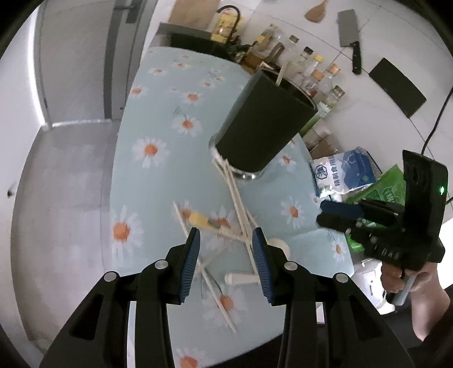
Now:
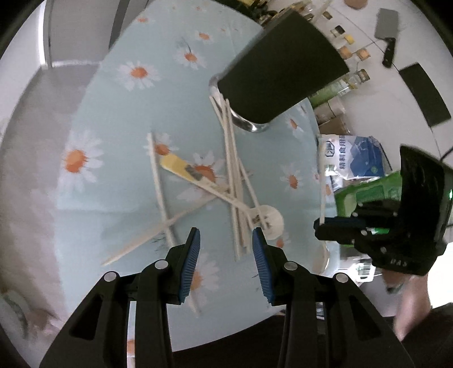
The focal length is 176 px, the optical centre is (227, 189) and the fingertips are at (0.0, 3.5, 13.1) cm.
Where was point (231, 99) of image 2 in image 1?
[229, 158]
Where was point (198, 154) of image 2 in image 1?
[213, 211]
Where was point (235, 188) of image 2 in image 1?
[245, 229]
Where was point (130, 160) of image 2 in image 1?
[164, 225]
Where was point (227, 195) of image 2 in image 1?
[241, 236]
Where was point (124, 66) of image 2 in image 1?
[137, 146]
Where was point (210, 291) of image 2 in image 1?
[241, 312]
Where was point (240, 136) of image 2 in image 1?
[242, 186]
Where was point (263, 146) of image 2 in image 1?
[263, 190]
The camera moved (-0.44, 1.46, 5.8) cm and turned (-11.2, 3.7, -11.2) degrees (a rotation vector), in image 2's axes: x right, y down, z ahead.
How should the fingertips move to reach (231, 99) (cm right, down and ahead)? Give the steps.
In image 1: (229, 158)
Lens distortion: too large to triangulate
Depth by eye ≈ 20.8 cm
Right of the camera ≈ 0.5 cm
Down from the camera ≈ -11.8 cm
From the fingertips = (right, down, depth) - fingertips = (0.5, -11.8, 20.8) - (0.0, 3.5, 13.1) = (0.5, -15.3, 7.7) cm
Between the fingers? no
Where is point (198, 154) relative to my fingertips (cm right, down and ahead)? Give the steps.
In image 1: (213, 211)
Lens distortion: too large to triangulate
Depth by eye ≈ 18.4 cm
Right of the camera ≈ -3.2 cm
Down from the camera ≈ -3.8 cm
From the fingertips = (right, down, depth) - fingertips = (-3.2, -3.8, 18.4) - (0.0, 3.5, 13.1) = (-3.2, -7.3, 5.3) cm
Between the fingers? no
